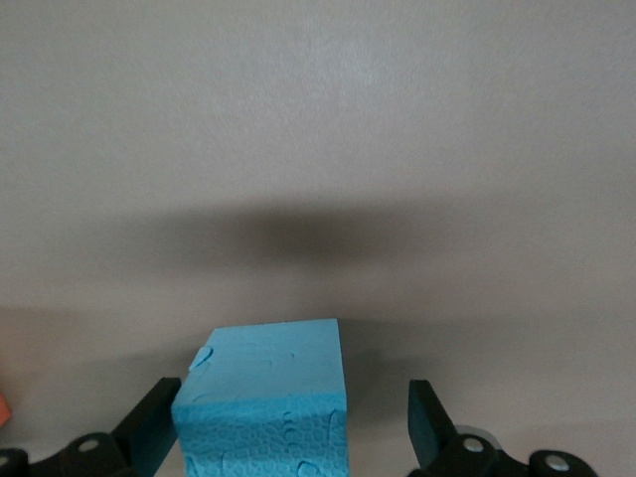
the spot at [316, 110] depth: 16.3 centimeters.
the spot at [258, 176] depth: 16.9 centimeters.
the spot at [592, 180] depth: 17.4 centimeters.
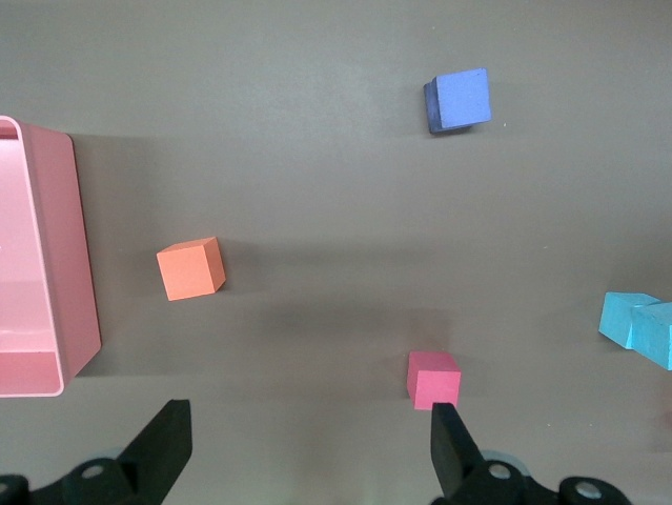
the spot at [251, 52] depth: 50.5 centimeters.
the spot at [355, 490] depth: 64.7 centimeters.
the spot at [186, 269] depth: 50.1 centimeters.
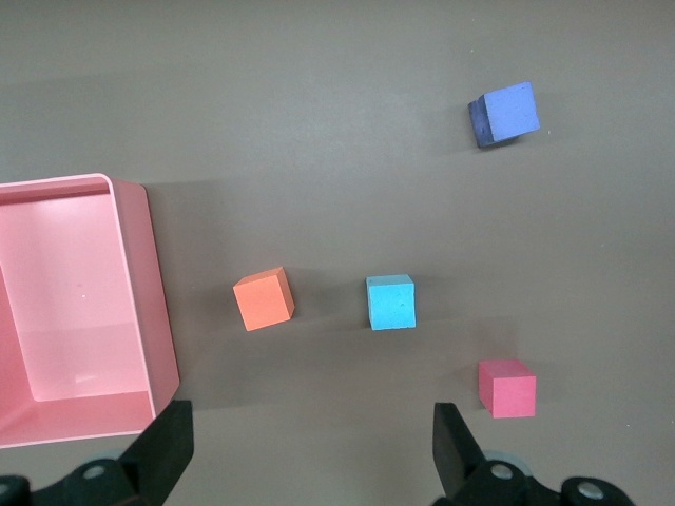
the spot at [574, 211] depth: 56.9 centimeters.
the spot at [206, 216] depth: 56.9 centimeters.
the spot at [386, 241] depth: 57.6 centimeters.
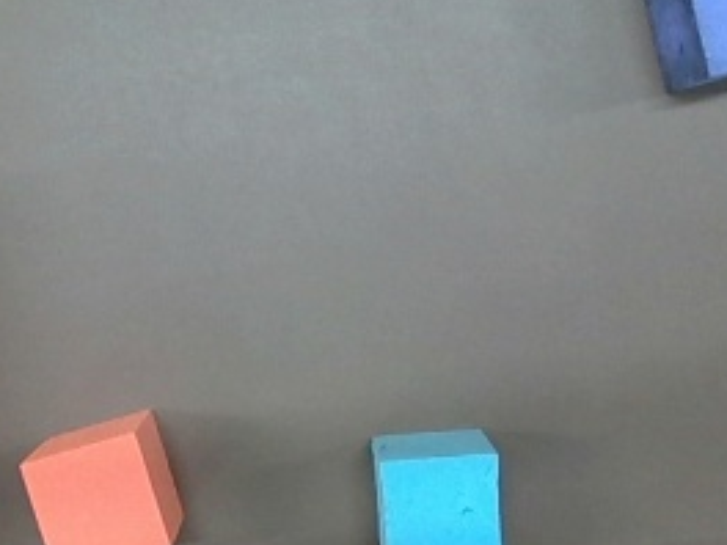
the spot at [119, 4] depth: 55.2 centimeters.
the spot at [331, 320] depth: 56.7 centimeters.
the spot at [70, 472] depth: 50.3 centimeters.
